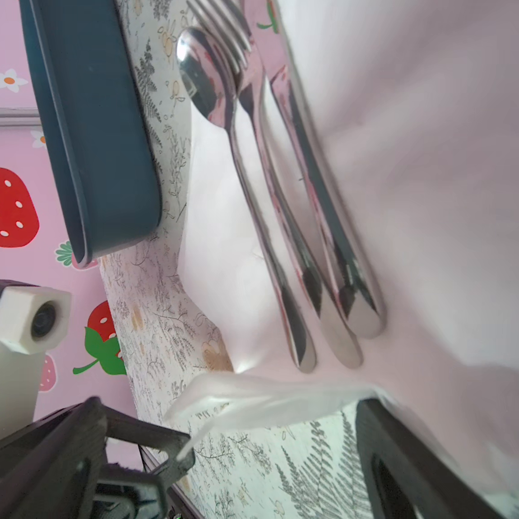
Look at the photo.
Q1. Suppose I mirror this picture across its horizontal axis. Would the napkin at column 487, row 93 then appear on the right or left?
A1. right

Q2. Would the napkin at column 487, row 93 be cut away before the middle if you cropped the photo bit by bit from its right side?
A2. yes

